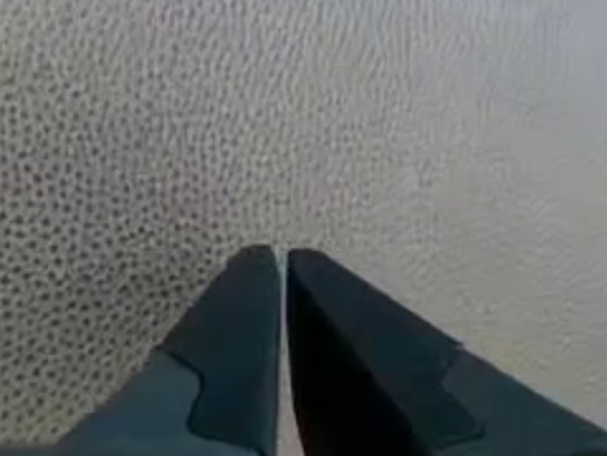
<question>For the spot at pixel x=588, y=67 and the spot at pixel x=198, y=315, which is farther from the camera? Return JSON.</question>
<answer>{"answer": "spot at pixel x=588, y=67"}</answer>
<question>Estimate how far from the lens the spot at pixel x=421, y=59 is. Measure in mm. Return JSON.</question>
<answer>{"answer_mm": 127}</answer>
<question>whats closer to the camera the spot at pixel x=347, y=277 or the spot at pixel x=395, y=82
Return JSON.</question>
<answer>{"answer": "spot at pixel x=347, y=277"}</answer>
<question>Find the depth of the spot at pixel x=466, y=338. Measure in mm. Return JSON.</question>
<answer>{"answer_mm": 135}</answer>
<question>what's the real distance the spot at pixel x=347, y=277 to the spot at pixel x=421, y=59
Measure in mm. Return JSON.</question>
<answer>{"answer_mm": 45}</answer>
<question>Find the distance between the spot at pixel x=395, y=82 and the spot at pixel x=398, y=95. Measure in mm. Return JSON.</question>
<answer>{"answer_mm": 2}</answer>
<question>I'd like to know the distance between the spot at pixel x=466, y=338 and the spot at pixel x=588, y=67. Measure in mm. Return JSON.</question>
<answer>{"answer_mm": 50}</answer>
